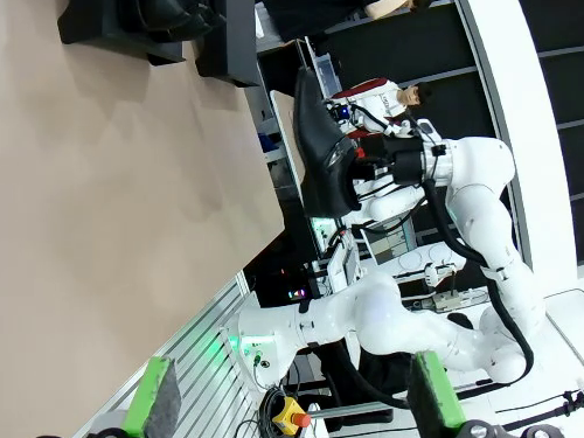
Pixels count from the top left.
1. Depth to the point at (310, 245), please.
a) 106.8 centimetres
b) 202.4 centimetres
b
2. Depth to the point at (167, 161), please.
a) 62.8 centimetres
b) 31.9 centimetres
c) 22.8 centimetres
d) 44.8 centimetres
a
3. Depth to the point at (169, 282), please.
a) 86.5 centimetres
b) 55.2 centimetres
b
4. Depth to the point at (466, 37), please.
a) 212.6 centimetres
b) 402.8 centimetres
b
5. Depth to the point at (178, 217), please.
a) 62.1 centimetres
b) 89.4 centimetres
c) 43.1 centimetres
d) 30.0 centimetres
a
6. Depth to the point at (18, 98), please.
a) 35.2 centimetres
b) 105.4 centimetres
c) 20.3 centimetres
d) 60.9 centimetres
a
